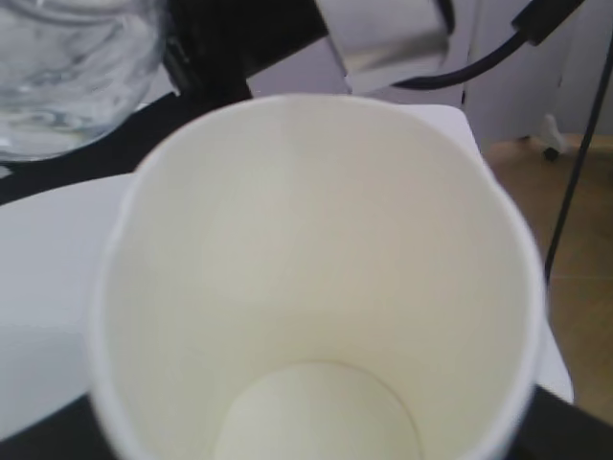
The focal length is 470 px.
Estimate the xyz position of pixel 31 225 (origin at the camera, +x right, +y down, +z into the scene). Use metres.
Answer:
(-0.232, 0.009, 0.401)

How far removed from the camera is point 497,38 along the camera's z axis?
1.551 m

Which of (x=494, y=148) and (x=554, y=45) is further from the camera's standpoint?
(x=494, y=148)

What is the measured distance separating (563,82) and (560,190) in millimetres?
415

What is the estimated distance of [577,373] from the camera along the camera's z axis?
3.895ft

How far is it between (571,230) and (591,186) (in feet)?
1.069

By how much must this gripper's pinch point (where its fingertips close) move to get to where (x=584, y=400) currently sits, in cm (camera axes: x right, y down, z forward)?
(66.0, 40.7, 101.2)

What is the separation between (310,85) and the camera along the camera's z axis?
1.577m

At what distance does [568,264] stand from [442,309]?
159.8 centimetres

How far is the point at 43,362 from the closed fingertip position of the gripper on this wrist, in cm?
23.6

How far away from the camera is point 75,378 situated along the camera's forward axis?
0.275 metres

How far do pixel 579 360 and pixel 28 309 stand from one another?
1.296m

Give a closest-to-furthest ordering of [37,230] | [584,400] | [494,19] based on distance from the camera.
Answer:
1. [37,230]
2. [584,400]
3. [494,19]

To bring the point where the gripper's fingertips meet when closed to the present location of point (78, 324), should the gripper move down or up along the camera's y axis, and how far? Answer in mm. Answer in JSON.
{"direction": "down", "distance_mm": 36}

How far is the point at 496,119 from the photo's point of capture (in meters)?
1.824

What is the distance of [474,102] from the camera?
1.747 metres

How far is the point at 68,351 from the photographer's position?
0.290m

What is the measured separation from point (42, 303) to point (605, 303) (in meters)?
1.465

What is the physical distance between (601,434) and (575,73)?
81.35 inches

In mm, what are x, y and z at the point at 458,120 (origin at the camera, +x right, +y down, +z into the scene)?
(174, -108, 543)

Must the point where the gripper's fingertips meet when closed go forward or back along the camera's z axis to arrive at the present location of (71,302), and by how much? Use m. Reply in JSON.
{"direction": "forward", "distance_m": 0.205}

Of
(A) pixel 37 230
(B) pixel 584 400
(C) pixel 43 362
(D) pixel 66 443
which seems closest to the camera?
(D) pixel 66 443

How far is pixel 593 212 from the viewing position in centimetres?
169.7

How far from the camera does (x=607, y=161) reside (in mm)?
1969

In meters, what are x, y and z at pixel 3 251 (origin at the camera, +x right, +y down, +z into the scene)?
(-0.239, 0.029, 0.375)

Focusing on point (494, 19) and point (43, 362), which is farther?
point (494, 19)

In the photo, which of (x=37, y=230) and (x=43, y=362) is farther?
(x=37, y=230)
